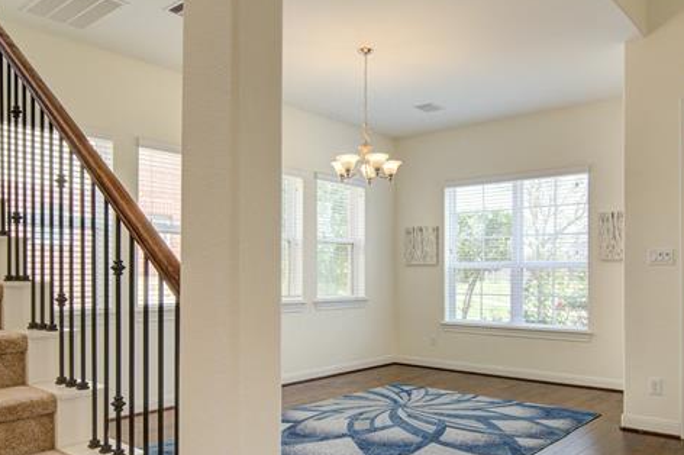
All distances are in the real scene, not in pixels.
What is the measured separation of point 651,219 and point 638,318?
2.35 feet

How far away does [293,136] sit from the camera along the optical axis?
248 inches

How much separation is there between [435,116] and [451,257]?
165 centimetres

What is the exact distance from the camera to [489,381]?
614 cm

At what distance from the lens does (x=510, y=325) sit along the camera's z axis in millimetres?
6441

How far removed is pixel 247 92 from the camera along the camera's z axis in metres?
1.49

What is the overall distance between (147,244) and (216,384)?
0.56 meters

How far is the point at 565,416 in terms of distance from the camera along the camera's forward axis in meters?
4.59

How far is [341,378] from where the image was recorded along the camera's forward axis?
20.6 feet

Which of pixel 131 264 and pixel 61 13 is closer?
pixel 131 264

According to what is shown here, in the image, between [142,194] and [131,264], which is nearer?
[131,264]

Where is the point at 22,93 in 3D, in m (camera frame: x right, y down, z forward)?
(-1.46, -0.60, 2.80)

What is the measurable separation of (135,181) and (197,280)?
3663mm

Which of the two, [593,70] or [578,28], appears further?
[593,70]

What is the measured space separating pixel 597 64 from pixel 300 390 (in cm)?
394

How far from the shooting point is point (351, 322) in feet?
22.3

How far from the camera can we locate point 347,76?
540 centimetres

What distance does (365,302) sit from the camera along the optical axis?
23.0ft

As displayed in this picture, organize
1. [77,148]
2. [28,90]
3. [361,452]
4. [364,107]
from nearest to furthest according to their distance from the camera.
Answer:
[77,148] → [28,90] → [361,452] → [364,107]

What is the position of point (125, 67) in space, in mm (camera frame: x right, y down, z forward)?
(-1755, -1276, 4972)

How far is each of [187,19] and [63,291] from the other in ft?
3.83

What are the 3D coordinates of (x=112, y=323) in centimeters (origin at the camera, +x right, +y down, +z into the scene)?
(-170, 74, 442)

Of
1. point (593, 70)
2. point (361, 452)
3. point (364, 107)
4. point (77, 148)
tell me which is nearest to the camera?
point (77, 148)
